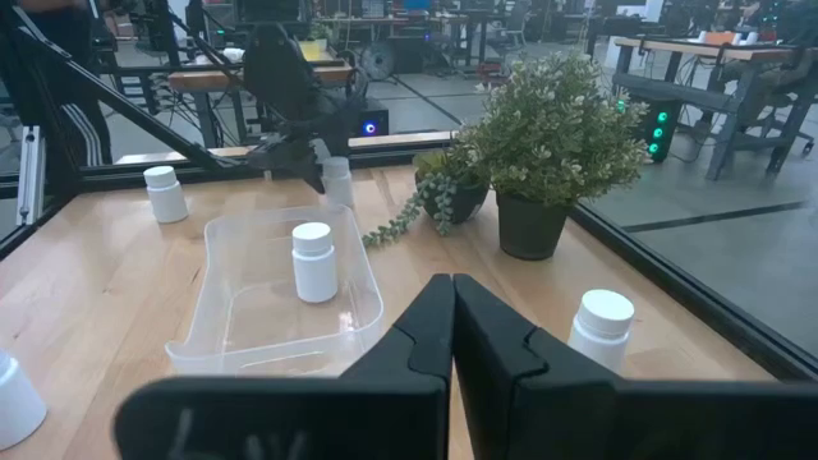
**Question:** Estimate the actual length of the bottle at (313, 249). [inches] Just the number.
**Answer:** 3.1

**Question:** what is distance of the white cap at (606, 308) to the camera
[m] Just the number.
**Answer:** 0.291

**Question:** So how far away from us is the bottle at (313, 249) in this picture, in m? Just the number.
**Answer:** 0.376

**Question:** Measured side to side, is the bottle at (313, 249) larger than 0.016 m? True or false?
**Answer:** true

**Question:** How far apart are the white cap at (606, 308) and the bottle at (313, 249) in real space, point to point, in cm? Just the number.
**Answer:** 24.7

